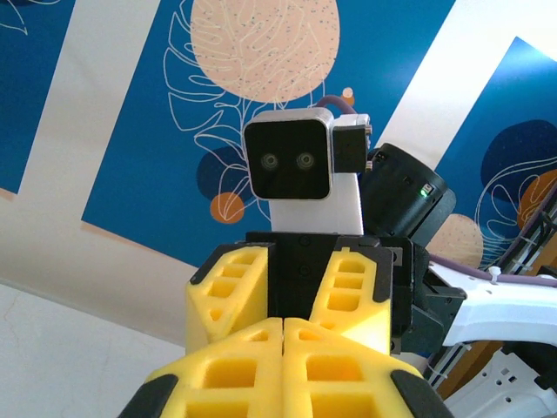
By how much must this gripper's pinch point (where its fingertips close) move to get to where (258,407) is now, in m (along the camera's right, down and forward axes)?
(-0.005, -0.002, -0.037)

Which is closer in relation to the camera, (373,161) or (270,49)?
(373,161)

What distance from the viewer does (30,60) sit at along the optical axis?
531 mm

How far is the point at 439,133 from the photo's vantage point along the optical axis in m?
0.609

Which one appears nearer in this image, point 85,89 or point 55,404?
point 55,404

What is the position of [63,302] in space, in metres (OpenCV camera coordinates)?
(-0.418, 0.182, 0.656)

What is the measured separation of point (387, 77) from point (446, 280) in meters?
0.401

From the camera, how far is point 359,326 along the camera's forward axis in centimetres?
10.2

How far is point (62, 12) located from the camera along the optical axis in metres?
0.515

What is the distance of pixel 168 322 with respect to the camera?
2.246ft

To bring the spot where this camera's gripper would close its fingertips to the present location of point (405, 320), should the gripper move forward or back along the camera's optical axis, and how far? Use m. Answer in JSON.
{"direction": "forward", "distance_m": 0.074}

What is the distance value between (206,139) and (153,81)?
124mm

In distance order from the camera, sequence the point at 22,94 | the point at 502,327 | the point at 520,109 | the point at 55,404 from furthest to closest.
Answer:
the point at 520,109 > the point at 22,94 > the point at 55,404 > the point at 502,327

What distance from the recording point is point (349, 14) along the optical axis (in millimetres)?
542

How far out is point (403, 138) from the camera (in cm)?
60.6

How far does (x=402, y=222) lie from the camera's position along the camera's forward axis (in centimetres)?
23.4

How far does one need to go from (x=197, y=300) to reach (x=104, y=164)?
21.61 inches

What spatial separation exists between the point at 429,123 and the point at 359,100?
0.443 ft

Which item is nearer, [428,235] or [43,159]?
[428,235]

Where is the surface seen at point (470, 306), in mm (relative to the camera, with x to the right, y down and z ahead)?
(158, 81, 281)

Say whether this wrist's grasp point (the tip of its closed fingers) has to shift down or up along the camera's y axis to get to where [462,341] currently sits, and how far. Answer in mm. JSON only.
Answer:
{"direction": "down", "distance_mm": 81}

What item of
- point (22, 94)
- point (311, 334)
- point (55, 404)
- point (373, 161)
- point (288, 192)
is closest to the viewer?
point (311, 334)

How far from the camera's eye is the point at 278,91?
0.570 metres

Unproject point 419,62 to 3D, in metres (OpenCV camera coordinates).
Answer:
(0.235, -0.245, 0.571)

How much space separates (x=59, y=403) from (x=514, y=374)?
55.4 cm

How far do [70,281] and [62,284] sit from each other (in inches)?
0.70

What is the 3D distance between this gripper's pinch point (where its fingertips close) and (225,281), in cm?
4.6
